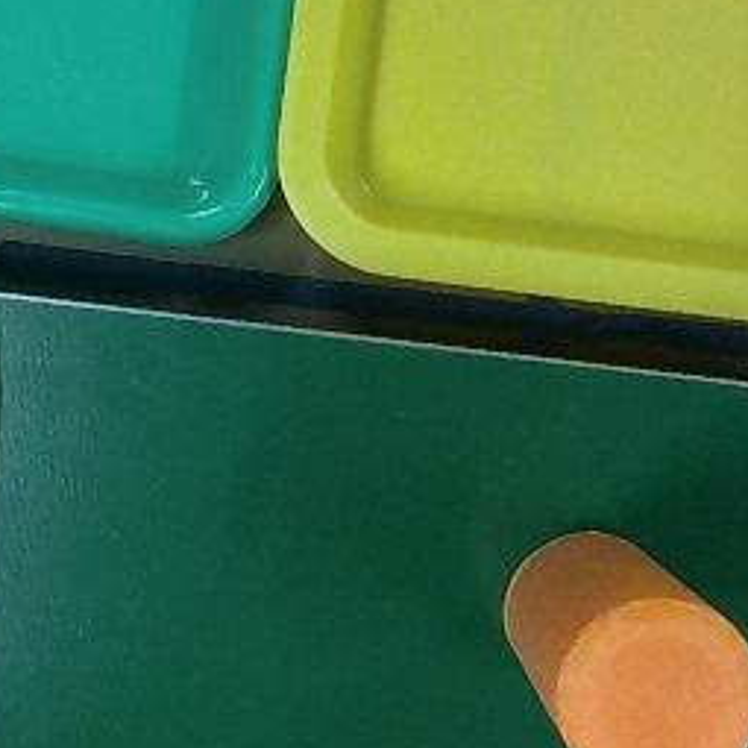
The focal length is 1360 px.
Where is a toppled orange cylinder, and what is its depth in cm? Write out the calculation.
Location: (649, 679)
Edge pixels: (561, 730), (696, 595)
Size in the image = sqrt((696 - 561)**2 + (730 - 595)**2) = 191 px
Real size ~ 4.4 cm
Distance from the camera = focal length * real size / size in the image = 1360 * 4.4 / 191 = 31.3 cm
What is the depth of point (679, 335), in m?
0.435
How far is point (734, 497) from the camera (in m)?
0.374
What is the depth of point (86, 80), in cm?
42.8
